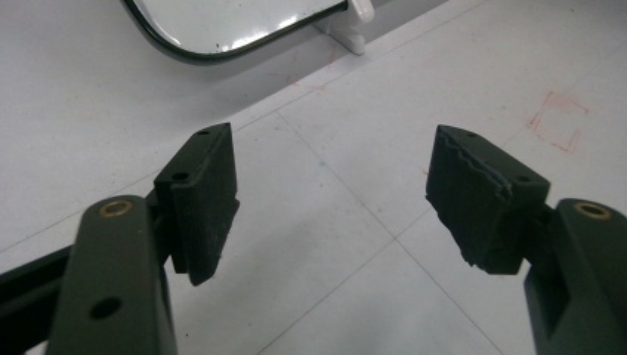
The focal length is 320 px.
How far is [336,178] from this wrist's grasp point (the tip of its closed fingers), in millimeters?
51

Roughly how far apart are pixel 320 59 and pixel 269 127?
0.064 metres

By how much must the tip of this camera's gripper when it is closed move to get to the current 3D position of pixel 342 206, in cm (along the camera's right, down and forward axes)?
(0.9, 1.8, 4.3)

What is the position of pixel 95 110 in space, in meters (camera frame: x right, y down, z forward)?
(-0.116, -0.036, 0.169)

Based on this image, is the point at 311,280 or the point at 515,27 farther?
the point at 515,27

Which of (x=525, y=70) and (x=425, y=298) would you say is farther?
(x=525, y=70)

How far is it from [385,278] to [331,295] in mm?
24

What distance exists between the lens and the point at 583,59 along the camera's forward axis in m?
0.225

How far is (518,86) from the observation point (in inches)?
8.06

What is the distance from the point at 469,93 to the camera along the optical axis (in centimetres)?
19.7

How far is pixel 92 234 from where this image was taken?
67 mm

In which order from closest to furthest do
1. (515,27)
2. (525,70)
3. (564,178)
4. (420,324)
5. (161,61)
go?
1. (420,324)
2. (564,178)
3. (161,61)
4. (525,70)
5. (515,27)

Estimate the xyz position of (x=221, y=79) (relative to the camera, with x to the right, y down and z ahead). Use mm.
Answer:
(-54, -58, 188)

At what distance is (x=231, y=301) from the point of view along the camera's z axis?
0.125 meters

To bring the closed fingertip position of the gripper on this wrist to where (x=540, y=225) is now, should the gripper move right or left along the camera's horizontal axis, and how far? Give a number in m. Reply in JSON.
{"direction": "right", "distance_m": 0.048}

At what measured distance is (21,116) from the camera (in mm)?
164

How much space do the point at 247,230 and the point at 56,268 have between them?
78mm

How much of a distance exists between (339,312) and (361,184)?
0.199 ft

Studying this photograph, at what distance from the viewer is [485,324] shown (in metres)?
0.128

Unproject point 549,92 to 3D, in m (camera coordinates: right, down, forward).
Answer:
(0.151, -0.055, 0.204)

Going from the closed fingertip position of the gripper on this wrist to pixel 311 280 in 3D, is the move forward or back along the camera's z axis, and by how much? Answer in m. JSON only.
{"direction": "forward", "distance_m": 0.024}

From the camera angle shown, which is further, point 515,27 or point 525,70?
point 515,27

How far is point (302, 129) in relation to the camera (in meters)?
0.173

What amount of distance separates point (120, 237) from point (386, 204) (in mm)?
115

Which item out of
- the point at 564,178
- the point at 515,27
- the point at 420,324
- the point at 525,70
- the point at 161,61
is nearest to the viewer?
the point at 420,324

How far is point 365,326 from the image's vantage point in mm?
124

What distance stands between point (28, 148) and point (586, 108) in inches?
12.34
